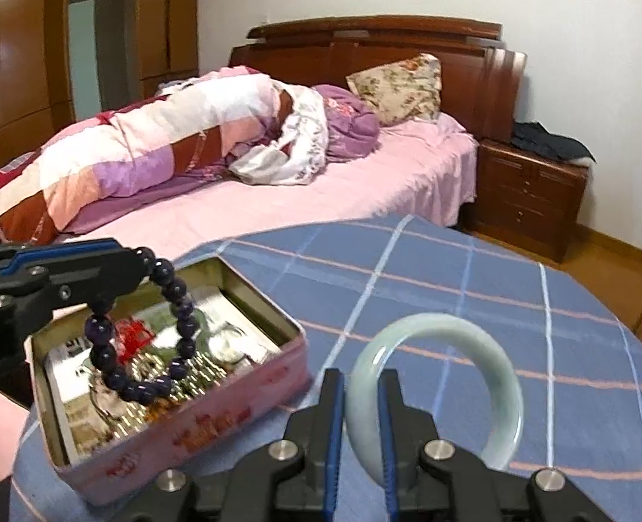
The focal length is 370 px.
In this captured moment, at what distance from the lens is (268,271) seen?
38.8 cm

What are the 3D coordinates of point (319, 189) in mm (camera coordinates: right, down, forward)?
(-7, -196, 988)

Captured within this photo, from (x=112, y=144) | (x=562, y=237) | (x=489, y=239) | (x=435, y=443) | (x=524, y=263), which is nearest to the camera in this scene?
(x=435, y=443)

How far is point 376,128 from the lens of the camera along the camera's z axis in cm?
128.5

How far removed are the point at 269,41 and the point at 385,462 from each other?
2.697 meters

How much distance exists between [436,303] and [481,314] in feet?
0.149

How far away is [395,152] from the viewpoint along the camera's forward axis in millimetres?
1309

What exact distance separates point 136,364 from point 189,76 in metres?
3.324

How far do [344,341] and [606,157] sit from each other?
1.933m

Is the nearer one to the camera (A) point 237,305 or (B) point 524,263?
(A) point 237,305

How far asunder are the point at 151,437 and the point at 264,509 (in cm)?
16.0

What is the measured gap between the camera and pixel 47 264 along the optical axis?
102mm

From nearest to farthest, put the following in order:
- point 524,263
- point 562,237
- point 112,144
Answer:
point 524,263
point 112,144
point 562,237

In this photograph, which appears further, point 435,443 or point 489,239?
point 489,239

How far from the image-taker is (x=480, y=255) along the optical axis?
398 millimetres

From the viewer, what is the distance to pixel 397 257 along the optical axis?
15.66 inches

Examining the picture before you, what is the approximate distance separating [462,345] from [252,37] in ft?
9.156

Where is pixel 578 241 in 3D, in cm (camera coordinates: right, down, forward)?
(140.0, -13.2, 164.0)

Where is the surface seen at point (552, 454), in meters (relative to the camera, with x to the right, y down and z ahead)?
(0.160, 0.134, 0.190)

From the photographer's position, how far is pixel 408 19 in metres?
1.621

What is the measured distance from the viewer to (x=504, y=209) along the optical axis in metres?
1.528

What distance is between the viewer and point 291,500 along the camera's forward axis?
6.4 centimetres

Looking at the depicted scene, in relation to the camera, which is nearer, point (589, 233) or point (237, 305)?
point (237, 305)
